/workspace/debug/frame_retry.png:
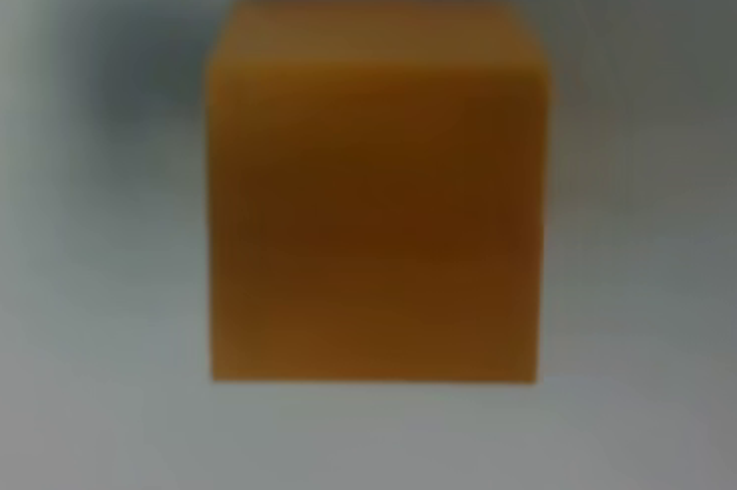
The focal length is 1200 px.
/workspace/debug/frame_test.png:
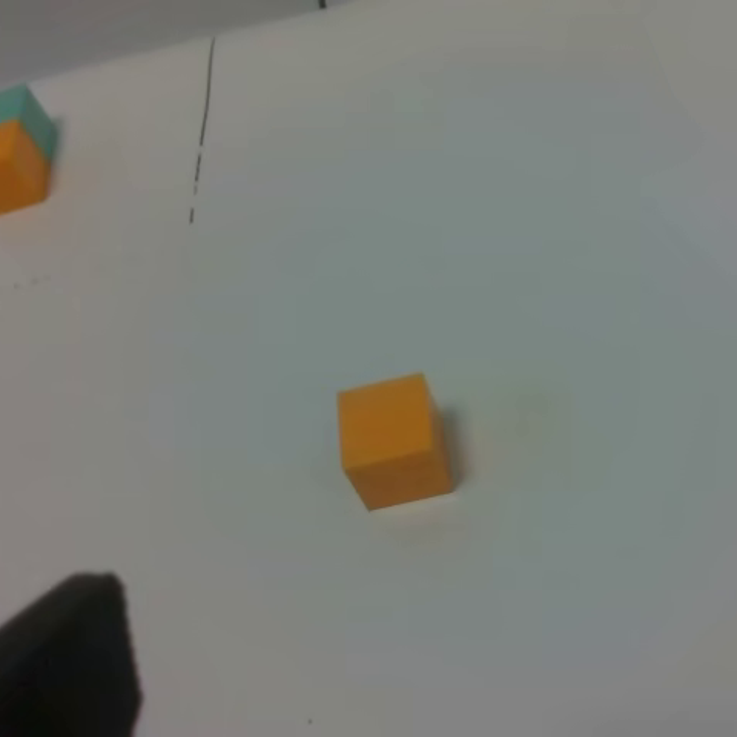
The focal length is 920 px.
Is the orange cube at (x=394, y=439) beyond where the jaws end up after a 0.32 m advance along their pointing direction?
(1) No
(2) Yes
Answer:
(1) No
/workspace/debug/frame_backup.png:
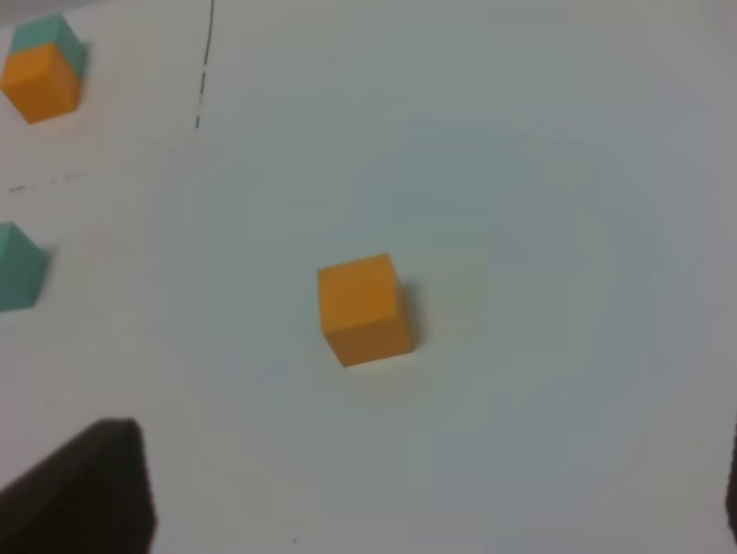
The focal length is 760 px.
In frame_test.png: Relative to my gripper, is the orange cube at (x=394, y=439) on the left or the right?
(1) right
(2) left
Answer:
(2) left
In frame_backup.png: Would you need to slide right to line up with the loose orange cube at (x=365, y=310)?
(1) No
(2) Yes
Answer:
(1) No
